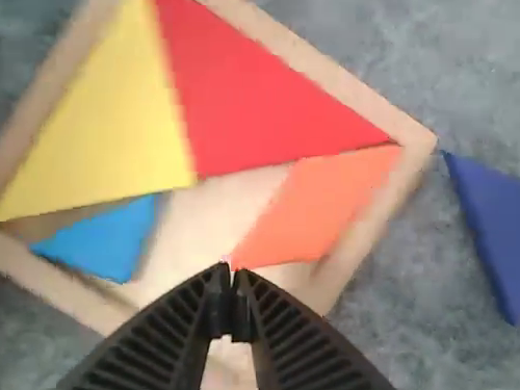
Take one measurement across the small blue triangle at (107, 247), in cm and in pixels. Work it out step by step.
True size ≈ 2.7 cm
Opposite edges: (93, 214), (123, 282)
Apparent size = √((123 − 93)² + (282 − 214)²) = 74 px
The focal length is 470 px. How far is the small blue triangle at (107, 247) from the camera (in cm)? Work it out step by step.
Depth = focal length × true size ÷ apparent size = 470 × 2.7 ÷ 74 = 17.1 cm
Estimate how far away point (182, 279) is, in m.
0.175
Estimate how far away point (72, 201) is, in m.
0.168
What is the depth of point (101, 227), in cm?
17.0
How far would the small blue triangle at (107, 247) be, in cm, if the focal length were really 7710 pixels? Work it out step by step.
Depth = focal length × true size ÷ apparent size = 7710 × 2.7 ÷ 74 = 281.3 cm
